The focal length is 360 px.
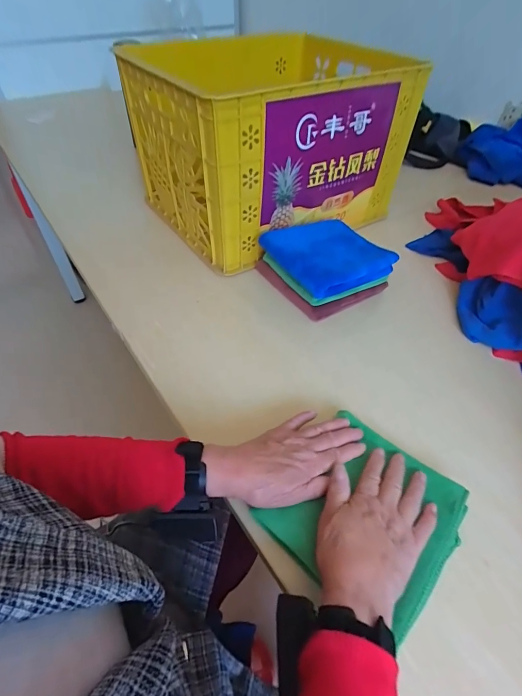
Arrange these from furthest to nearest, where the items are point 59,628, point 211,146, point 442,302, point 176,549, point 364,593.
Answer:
point 442,302 > point 211,146 > point 176,549 > point 364,593 > point 59,628

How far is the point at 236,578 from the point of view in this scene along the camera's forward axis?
587 mm

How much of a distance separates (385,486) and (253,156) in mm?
513

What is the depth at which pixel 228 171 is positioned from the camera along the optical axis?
1.887 ft

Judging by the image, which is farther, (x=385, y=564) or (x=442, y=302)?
(x=442, y=302)

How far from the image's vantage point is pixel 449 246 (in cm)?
78.1

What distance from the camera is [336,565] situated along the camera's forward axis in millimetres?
307

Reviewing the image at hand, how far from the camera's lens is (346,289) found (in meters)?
0.586

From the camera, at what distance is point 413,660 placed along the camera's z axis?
31.9 centimetres

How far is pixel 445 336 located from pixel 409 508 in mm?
335

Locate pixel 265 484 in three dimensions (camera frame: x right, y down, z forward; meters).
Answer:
(0.005, 0.135, 0.358)

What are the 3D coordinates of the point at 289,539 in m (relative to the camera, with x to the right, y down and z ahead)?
(0.028, 0.187, 0.355)

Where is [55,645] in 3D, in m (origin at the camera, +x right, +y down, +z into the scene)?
(-0.095, 0.139, 0.169)

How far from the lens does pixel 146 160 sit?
2.668 feet

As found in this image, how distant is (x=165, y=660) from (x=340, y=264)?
1.749ft

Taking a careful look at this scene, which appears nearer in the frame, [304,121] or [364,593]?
[364,593]

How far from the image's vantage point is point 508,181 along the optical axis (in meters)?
1.074

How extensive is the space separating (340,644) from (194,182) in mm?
655

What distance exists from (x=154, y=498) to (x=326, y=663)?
199 millimetres

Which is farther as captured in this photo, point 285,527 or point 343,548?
point 285,527

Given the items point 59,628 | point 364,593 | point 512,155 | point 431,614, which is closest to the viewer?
point 59,628

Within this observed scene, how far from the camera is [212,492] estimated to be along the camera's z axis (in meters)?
0.356

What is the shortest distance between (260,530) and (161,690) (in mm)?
203
